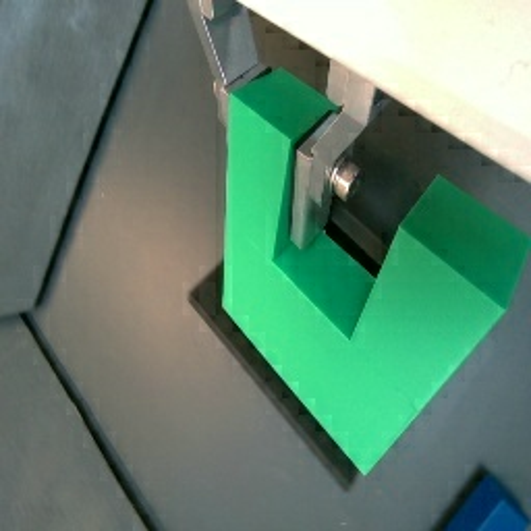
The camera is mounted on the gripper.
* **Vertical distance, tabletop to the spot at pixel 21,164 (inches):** 1.4
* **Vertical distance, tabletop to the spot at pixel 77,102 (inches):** 0.8
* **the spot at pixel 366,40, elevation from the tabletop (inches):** 5.1
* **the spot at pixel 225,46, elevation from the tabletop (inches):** 3.7
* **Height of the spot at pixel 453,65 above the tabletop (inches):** 5.3
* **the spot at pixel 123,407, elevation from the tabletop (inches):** 0.0
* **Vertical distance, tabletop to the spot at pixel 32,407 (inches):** 0.9
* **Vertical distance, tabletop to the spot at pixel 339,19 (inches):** 5.1
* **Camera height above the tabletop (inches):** 7.9
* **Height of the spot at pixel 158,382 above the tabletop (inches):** 0.0
